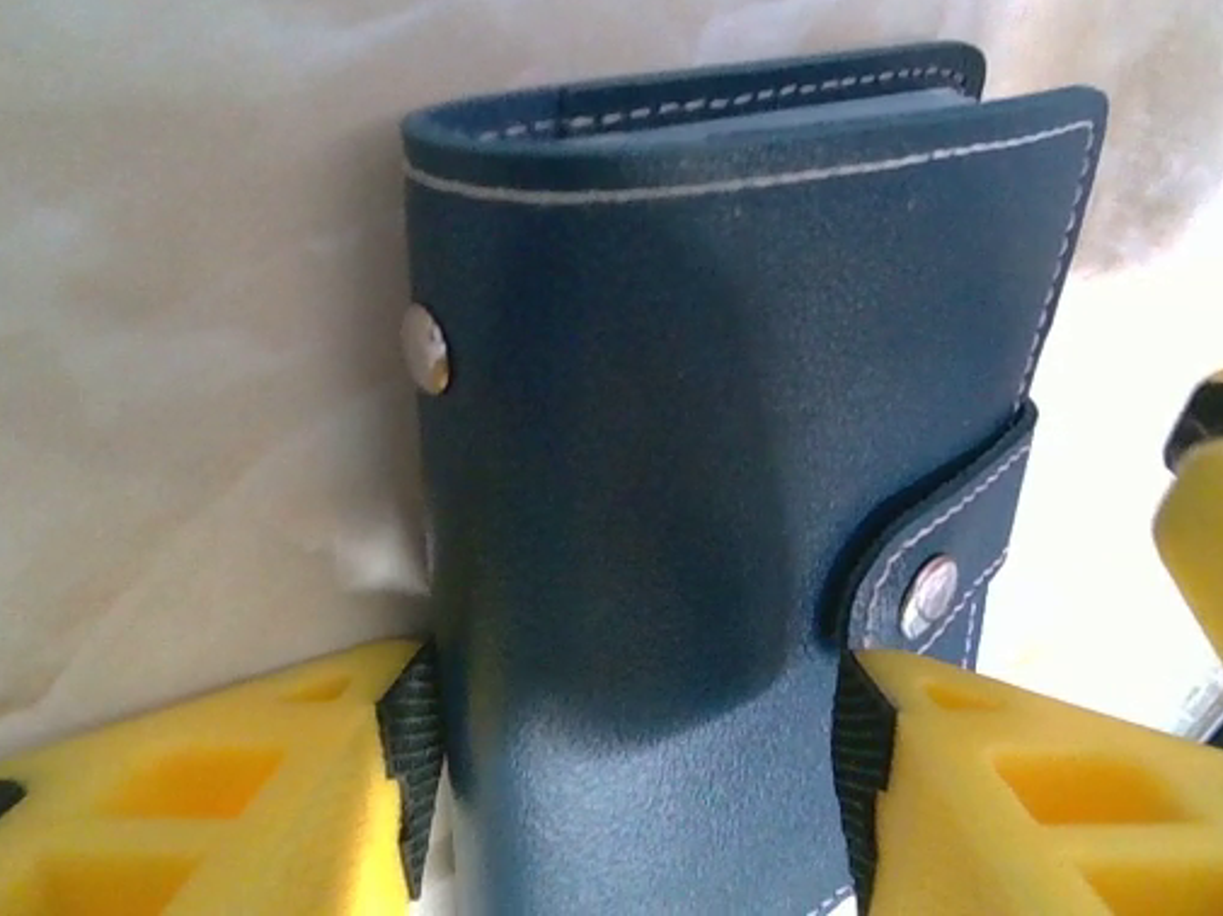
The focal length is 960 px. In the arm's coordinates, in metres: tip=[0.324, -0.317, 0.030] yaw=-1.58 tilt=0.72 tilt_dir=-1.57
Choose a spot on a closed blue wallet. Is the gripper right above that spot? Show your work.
Closed blue wallet: at (720, 359)
Going straight down, the gripper lands at: (638, 690)
Error right in the image ≈ 0.002 m
Error up in the image ≈ 0.038 m
Image right, in the arm's axes = (cos(yaw), sin(yaw)) = (cos(-1.58), sin(-1.58)) = (-0.009, -1.000)
Image up, in the arm's axes = (-sin(yaw), cos(yaw)) = (1.000, -0.009)
Move = error right × image right + error up × image up = 0.002 × (-0.009, -1.000) + 0.038 × (1.000, -0.009) = (0.038, -0.002) m
Target = tip + move = (0.324, -0.317) + (0.038, -0.002) = (0.362, -0.319) m
Length of the move = √(0.038² + (-0.002)²) = 0.038 m
Lined up (within 0.02 m)? 0.038 ≥ 0.02, so no
